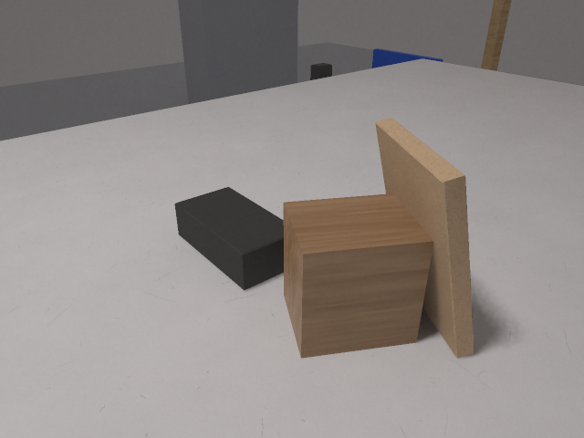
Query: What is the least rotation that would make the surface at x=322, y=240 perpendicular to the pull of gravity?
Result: 0°
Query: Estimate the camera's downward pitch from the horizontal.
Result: 29°
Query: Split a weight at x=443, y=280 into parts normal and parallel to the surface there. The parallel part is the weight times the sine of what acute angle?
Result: 76°
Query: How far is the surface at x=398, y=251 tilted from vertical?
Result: 0°
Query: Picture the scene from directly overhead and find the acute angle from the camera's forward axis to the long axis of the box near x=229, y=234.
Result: 39°
